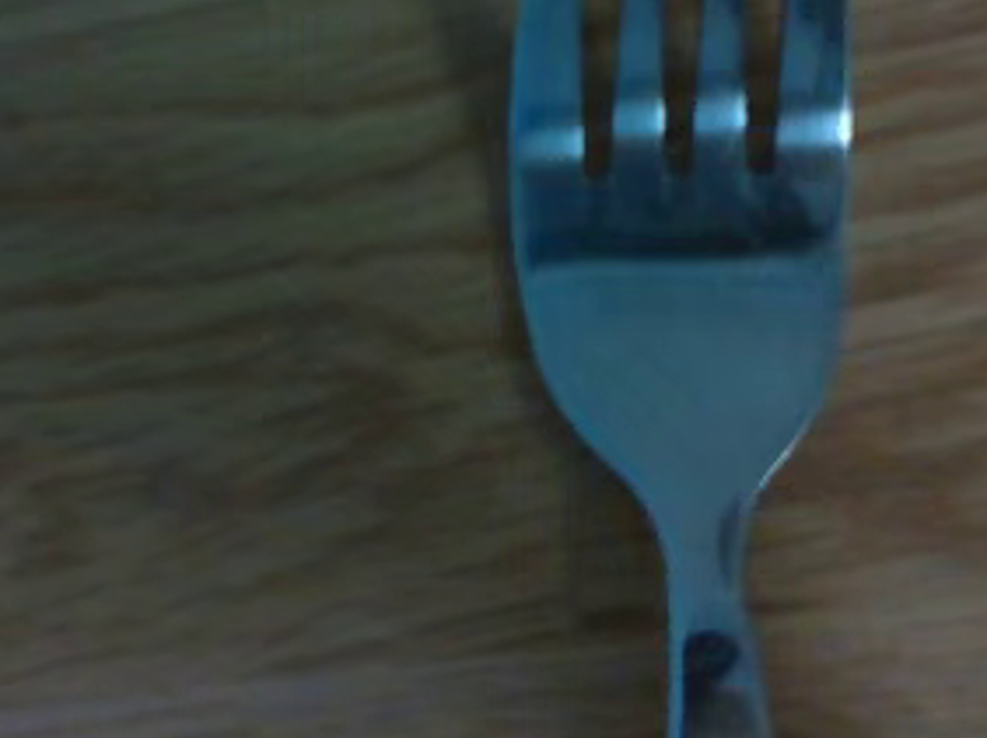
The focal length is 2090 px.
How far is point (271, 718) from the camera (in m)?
0.171
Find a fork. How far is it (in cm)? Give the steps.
Location: (684, 288)
Edge pixels: (533, 346), (838, 346)
Size in the image = 838 - 533 = 305 px
Real size: about 2.3 cm
Depth = focal length * real size / size in the image = 2090 * 2.3 / 305 = 15.8 cm
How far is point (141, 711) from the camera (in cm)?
17.1
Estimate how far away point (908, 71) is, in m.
0.175
